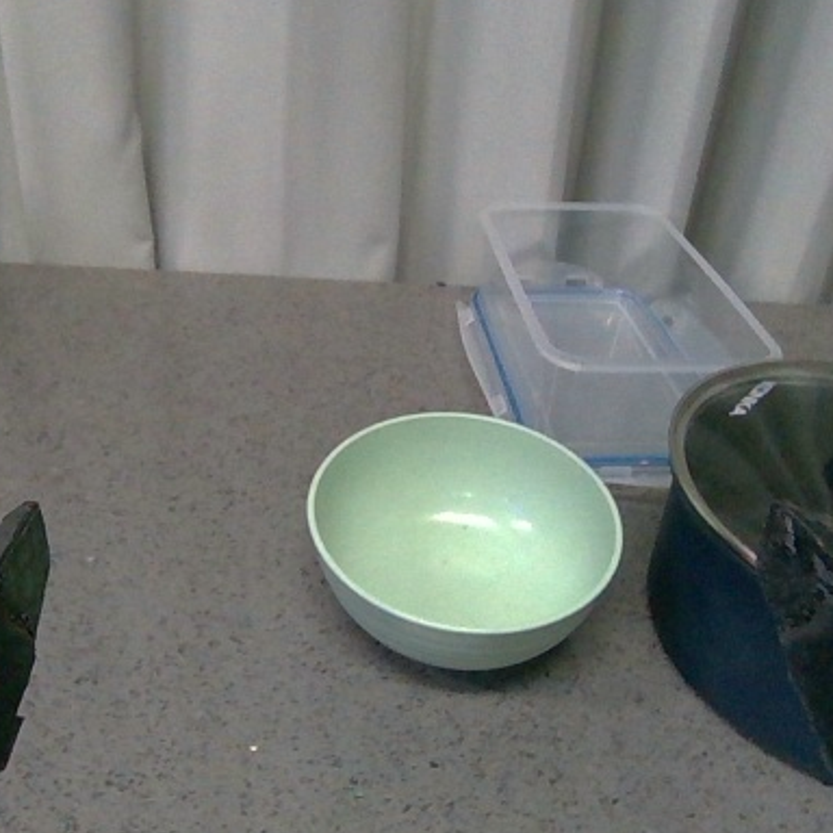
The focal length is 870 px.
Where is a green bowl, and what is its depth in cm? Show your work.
Pixel: (467, 534)
Edges: (333, 451), (582, 617)
Apparent span = sqrt((582 - 333)**2 + (617 - 451)**2) = 299 px
True span ~ 13.3 cm
Depth = focal length * true span / apparent span = 870 * 13.3 / 299 = 38.7 cm
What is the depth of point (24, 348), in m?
0.608
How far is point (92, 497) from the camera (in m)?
0.469
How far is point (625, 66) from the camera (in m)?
0.615
